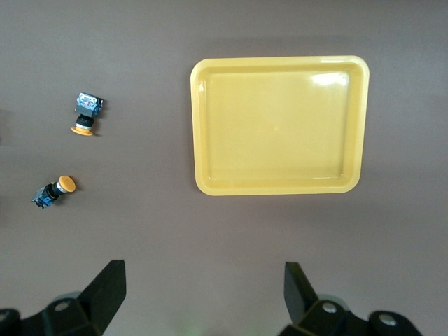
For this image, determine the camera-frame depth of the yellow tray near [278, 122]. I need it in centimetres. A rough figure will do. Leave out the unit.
55

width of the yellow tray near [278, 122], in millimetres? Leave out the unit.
330

